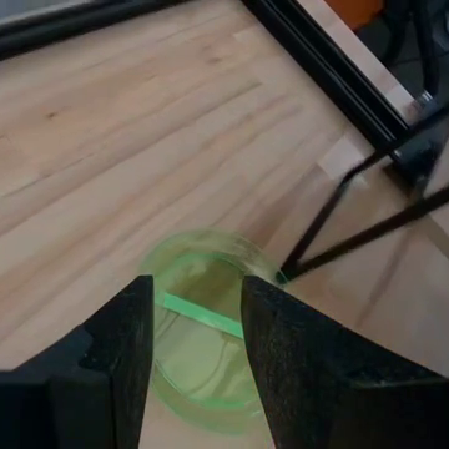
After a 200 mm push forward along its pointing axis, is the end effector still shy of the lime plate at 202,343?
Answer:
No
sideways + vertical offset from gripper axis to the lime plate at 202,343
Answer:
16 mm to the right / 137 mm down
